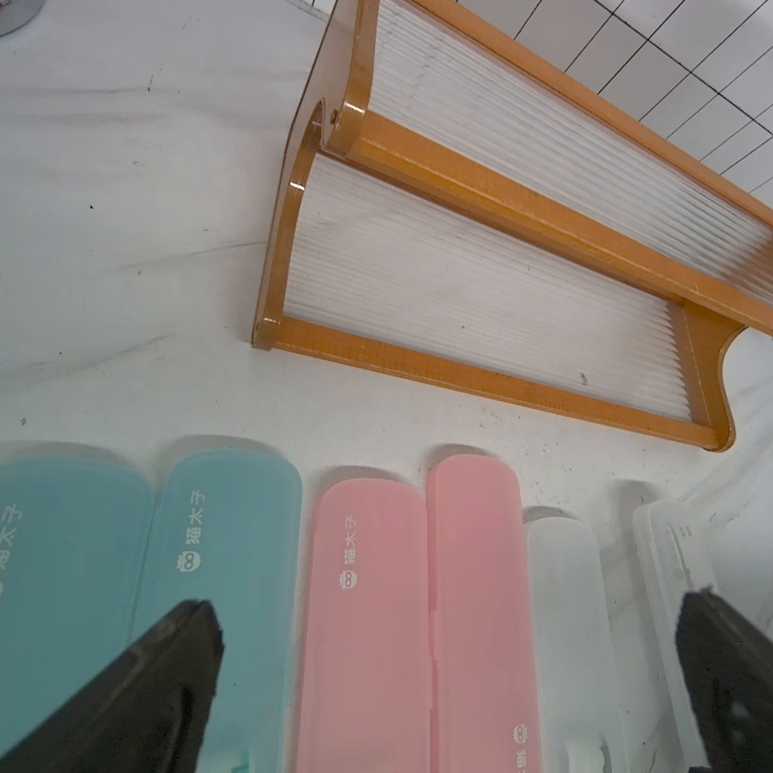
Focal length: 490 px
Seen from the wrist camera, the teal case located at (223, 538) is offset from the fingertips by 4.3 in left.
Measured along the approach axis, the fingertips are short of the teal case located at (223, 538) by 4.9 in.
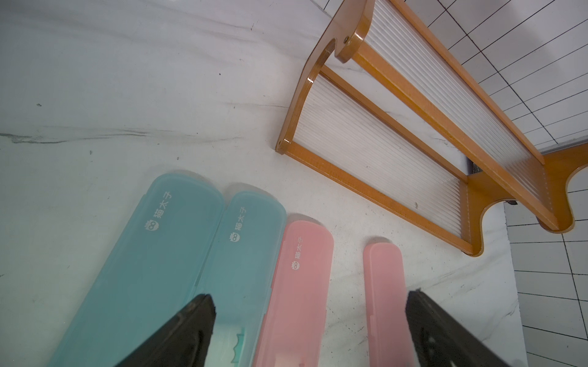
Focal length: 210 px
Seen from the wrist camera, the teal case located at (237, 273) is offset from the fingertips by 2.7 in left.
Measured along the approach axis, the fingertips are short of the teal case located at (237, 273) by 3.8 in.
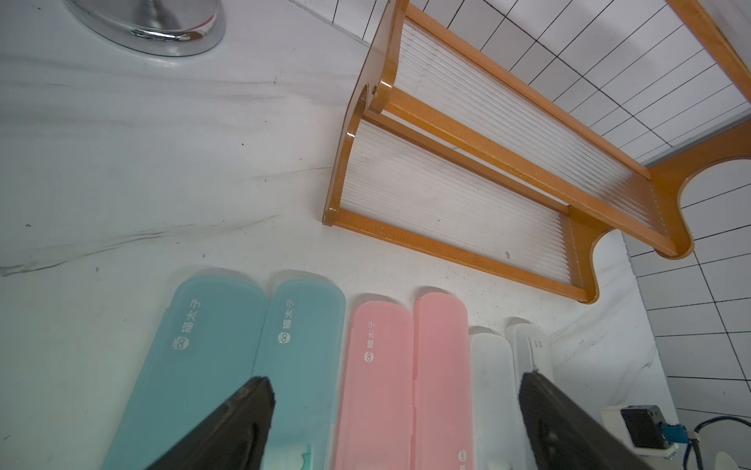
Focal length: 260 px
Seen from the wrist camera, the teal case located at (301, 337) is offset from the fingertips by 3.2 in left.
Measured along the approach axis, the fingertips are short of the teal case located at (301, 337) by 4.7 in.
